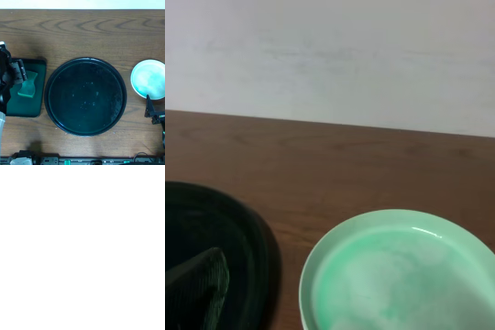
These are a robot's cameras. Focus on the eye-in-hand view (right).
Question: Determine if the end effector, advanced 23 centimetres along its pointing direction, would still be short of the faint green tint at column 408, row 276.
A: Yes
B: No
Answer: B

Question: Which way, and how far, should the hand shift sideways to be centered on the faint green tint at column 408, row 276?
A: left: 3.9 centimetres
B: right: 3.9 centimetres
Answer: B

